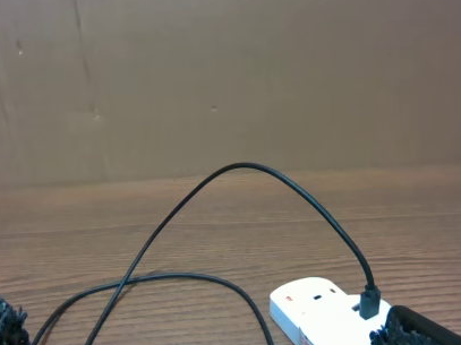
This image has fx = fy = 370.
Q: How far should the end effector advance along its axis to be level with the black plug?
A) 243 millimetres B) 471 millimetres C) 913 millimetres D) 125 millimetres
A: D
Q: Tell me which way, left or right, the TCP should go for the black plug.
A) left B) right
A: B
